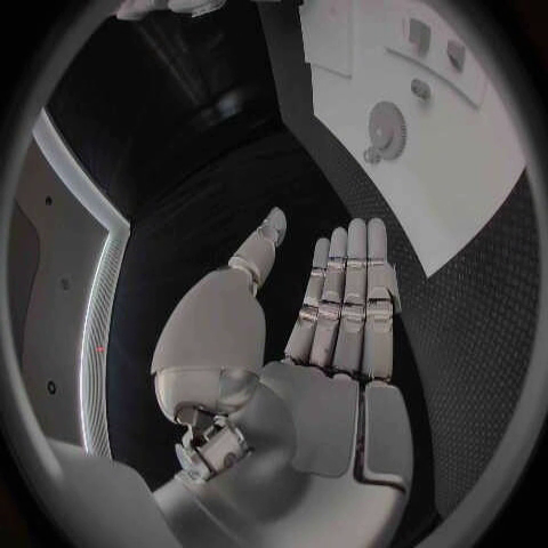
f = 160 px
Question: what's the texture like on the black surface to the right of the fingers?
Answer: small, regular bumps or dots

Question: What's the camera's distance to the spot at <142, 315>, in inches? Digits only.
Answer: 36.8

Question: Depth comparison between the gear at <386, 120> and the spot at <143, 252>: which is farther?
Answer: spot at <143, 252>

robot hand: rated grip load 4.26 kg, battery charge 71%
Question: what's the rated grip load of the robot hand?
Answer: the robot hand's rated grip load is 4.26 kg.

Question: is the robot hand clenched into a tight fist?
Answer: no, the robot hand is open with its fingers stretched out.

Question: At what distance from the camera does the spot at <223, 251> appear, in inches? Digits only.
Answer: 35.8

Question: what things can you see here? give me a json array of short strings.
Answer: ["robot hand", "round grey gear-like part", "small grey parts", "white surface", "black textured surface", "light strip"]

